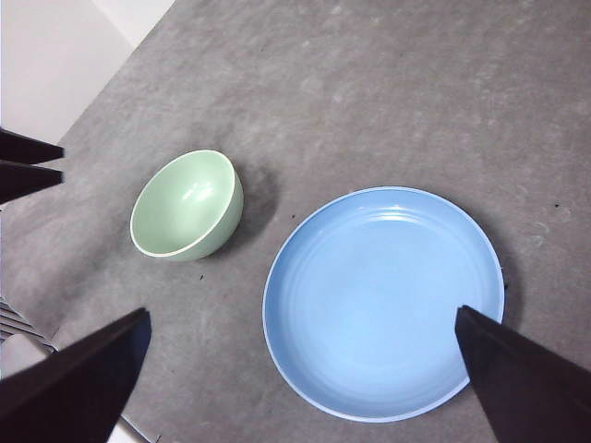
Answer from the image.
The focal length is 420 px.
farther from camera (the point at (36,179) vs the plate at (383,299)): the plate at (383,299)
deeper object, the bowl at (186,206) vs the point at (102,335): the bowl at (186,206)
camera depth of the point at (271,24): 65.2 centimeters
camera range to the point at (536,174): 35.6 centimeters
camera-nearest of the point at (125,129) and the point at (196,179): the point at (196,179)
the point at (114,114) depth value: 71.7 centimeters
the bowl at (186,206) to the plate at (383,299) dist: 27.3 centimeters
